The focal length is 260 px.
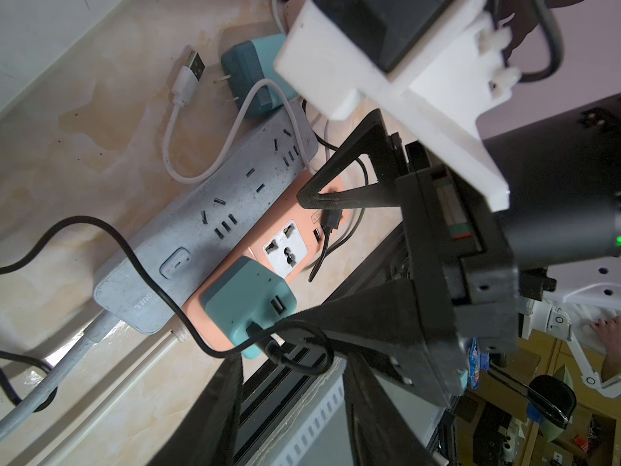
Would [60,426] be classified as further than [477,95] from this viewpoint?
Yes

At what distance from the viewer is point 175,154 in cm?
16.1

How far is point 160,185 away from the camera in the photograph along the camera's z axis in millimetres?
158

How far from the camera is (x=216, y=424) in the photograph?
0.07 m

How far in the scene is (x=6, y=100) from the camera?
9.9 cm

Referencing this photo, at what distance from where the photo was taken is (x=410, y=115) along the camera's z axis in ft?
0.27

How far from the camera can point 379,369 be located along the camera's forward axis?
126 millimetres

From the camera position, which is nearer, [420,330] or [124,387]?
[420,330]

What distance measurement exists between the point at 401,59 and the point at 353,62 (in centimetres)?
1.3

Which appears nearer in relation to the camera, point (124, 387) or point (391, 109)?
point (391, 109)

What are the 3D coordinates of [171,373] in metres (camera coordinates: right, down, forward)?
(-0.101, 0.095, 0.182)

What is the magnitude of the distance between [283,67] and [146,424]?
22.5cm

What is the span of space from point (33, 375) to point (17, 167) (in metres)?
0.10

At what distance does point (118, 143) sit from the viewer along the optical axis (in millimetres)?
139

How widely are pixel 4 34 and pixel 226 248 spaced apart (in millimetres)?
134

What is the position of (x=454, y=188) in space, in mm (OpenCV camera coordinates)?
(58, -17, 111)

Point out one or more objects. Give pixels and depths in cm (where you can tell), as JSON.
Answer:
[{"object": "black cable", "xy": [107, 229]}, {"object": "white universal socket", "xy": [285, 247], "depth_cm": 20.0}, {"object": "white USB cable", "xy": [189, 77]}, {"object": "grey power strip", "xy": [221, 202], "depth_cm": 16.0}]

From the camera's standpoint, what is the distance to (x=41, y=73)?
105 mm
